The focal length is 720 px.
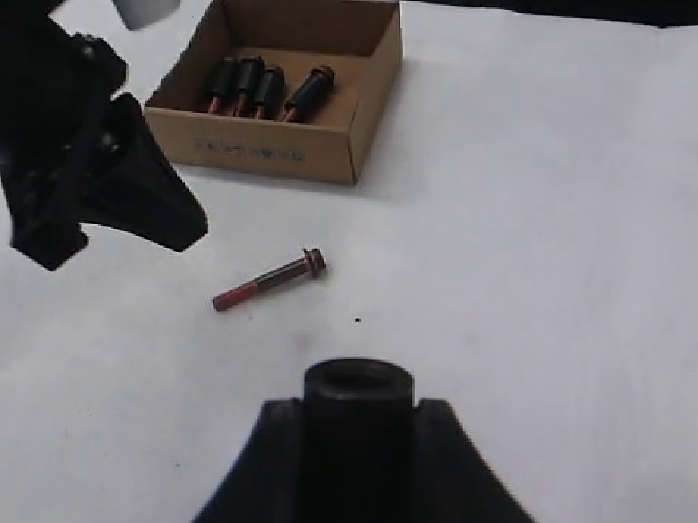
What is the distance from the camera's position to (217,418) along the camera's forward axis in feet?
1.32

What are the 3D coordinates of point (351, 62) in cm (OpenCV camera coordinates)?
(0.2, -15.7, 55.8)

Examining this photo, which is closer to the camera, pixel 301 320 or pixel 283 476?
pixel 283 476

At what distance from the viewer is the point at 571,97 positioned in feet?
1.68

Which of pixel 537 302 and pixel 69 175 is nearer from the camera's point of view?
pixel 69 175

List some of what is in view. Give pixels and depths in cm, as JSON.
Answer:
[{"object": "black sleeve", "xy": [358, 498], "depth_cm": 10.5}, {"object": "cardboard box", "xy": [359, 103], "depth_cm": 47.4}]

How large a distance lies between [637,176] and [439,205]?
0.13m

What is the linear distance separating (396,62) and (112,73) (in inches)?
11.33

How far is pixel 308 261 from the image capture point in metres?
0.44

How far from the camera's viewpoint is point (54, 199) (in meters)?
0.28

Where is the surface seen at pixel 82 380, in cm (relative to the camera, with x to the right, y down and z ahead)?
(-15.6, 6.9, 42.5)

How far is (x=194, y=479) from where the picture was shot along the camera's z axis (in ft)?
1.26

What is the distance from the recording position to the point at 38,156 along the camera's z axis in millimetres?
292

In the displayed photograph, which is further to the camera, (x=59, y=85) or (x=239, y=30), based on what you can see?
(x=239, y=30)

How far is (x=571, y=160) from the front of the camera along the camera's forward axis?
480 mm

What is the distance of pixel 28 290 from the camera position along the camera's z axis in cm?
46.5

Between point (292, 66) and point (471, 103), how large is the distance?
0.15 m

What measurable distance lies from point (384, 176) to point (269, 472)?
412 mm
